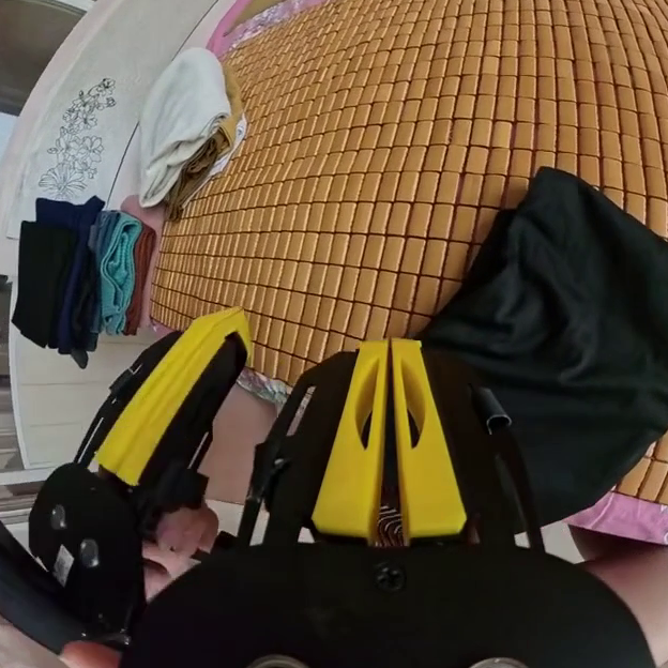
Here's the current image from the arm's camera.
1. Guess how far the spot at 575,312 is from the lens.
roughly 23.4 cm
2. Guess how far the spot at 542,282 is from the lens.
roughly 25.1 cm
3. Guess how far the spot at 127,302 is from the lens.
roughly 75.0 cm
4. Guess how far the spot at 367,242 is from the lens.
roughly 41.7 cm
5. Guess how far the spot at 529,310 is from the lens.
roughly 25.8 cm
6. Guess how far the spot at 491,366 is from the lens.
roughly 28.1 cm
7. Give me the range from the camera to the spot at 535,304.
roughly 25.5 cm
